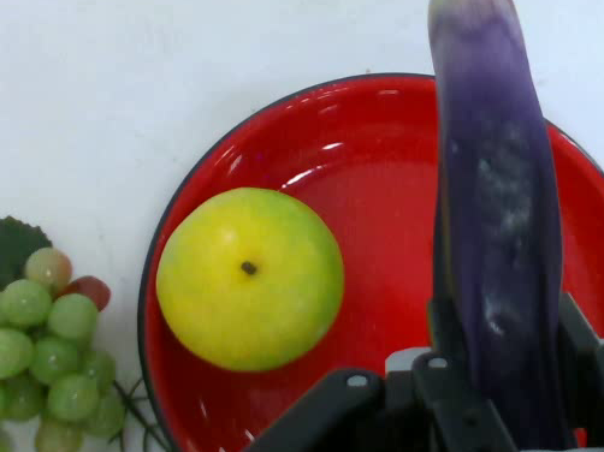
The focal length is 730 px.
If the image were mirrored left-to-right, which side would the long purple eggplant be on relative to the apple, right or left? left
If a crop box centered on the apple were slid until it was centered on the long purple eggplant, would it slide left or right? right
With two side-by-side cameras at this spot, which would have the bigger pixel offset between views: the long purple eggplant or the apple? the long purple eggplant
